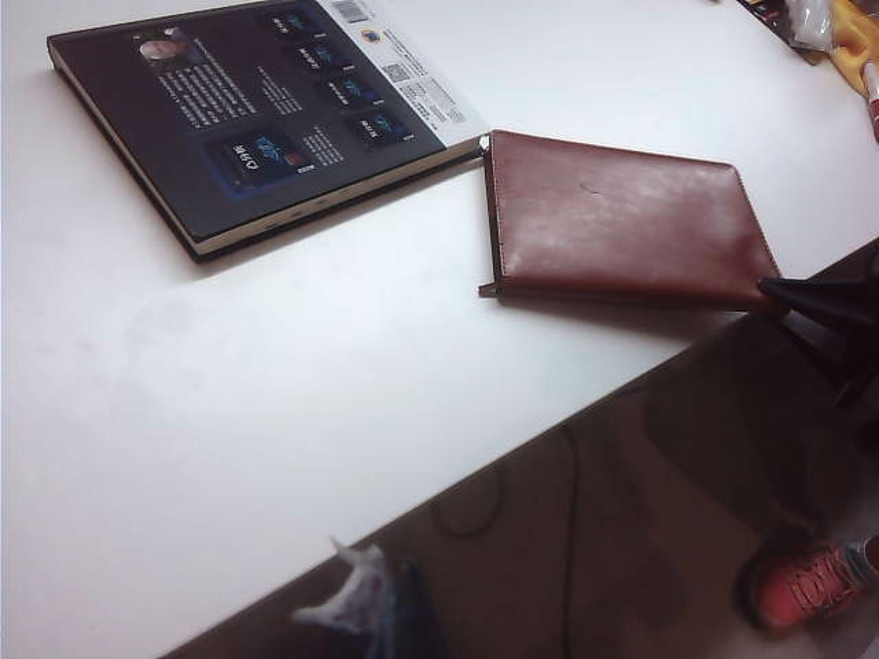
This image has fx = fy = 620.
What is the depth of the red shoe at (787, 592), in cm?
118.6
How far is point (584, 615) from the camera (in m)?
1.140
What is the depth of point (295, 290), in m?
0.383
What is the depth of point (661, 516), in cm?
129.7
